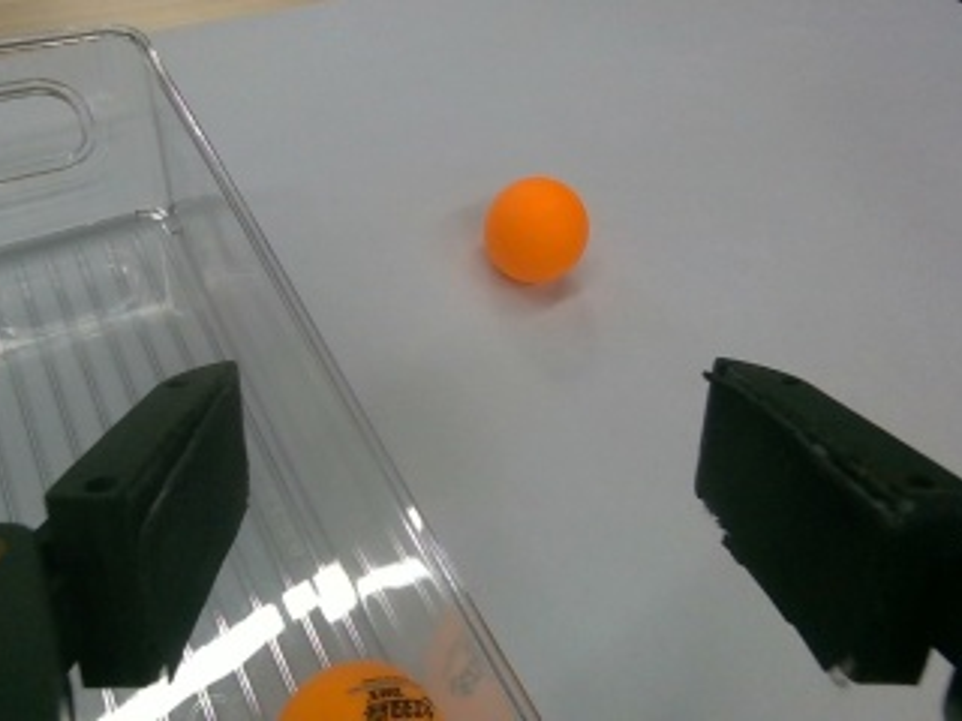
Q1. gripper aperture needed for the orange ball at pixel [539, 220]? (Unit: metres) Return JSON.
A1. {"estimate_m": 0.038}

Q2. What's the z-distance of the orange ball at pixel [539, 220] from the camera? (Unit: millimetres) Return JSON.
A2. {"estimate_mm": 236}

